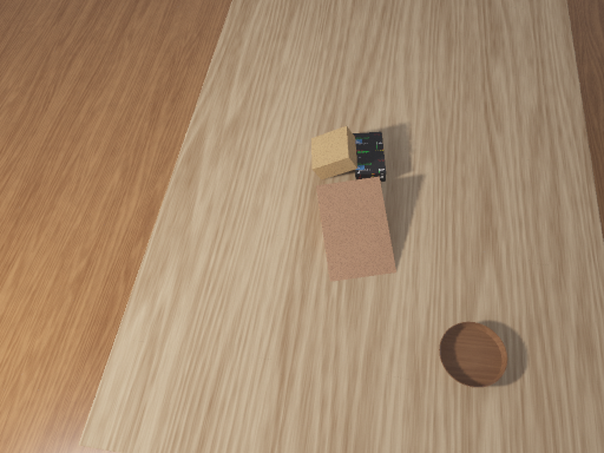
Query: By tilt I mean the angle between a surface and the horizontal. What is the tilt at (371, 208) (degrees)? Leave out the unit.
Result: 16
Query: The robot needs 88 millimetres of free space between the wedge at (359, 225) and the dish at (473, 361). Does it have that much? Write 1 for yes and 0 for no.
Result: 1
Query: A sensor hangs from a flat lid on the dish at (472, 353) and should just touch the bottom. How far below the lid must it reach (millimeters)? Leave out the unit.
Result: 16
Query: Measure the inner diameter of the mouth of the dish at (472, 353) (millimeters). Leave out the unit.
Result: 120
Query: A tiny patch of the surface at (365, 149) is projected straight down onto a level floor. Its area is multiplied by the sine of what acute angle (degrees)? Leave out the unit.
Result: 90
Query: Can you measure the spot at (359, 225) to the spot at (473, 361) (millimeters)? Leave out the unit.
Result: 350
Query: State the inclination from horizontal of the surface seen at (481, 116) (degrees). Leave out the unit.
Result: 0
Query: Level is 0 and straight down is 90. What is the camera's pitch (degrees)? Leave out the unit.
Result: 60
